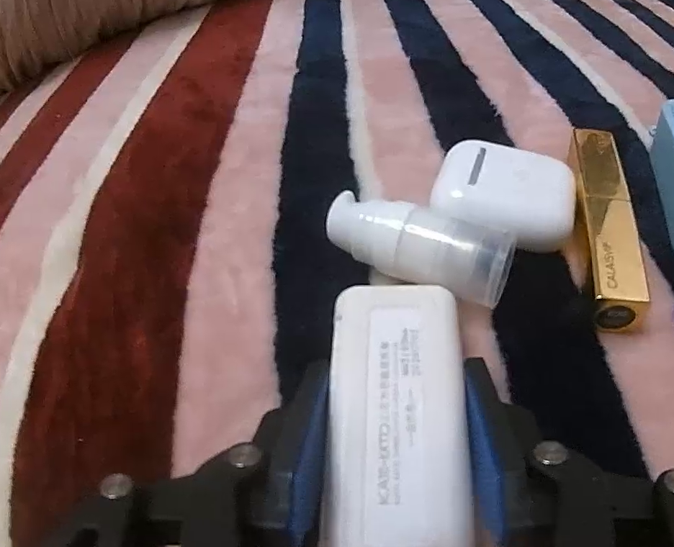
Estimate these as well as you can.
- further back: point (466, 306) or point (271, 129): point (271, 129)
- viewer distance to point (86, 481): 11.8 cm
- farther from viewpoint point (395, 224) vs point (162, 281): point (162, 281)
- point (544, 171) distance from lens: 14.6 cm
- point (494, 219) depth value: 14.0 cm
